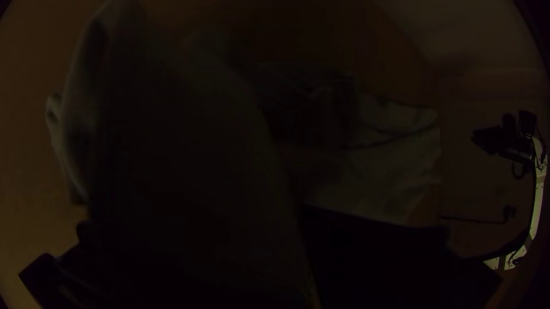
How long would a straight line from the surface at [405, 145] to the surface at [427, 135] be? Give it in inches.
Approx. 2.2 in

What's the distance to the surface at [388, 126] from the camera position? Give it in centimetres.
Approx. 18.1 cm

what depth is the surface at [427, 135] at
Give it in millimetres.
Approx. 198 mm

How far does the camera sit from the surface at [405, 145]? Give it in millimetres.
Approx. 190 mm

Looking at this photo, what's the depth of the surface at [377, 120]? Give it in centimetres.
Approx. 17.6 cm

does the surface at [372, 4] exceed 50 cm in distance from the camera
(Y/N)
N

